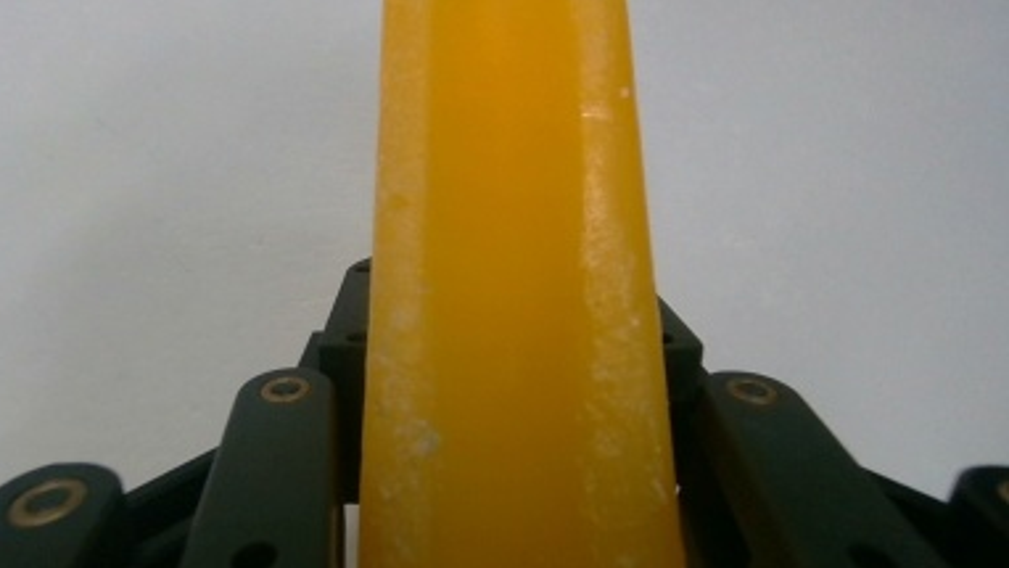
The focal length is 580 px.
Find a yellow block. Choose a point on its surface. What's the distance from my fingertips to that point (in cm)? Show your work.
Where the fingertips would meet: pixel (474, 289), depth ≈ 10.8 cm
Yellow block: pixel (521, 519), depth ≈ 6.6 cm
Forward = object depth - fingertip depth = 6.6 - 10.8 = -4.2 cm
Right of the fingertips ≈ 0.4 cm
Down from the fingertips ≈ 2.8 cm
Straight-line distance = √(forward² + right² + down²) = √((-4.2)² + 0.4² + 2.8²) = 5.1 cm
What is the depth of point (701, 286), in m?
0.168
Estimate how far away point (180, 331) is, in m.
0.146
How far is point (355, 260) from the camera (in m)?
0.157
